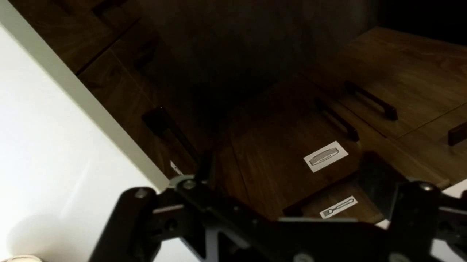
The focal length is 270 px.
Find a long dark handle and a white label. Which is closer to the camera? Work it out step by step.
Long dark handle: pixel (352, 88), depth ≈ 81.6 cm
White label: pixel (333, 152), depth ≈ 67.1 cm
Depths: 67.1 < 81.6
Closer to the camera: white label
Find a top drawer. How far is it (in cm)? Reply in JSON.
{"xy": [402, 66], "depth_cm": 79.7}
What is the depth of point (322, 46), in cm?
115.2
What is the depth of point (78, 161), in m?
0.276
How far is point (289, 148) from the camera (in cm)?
76.3
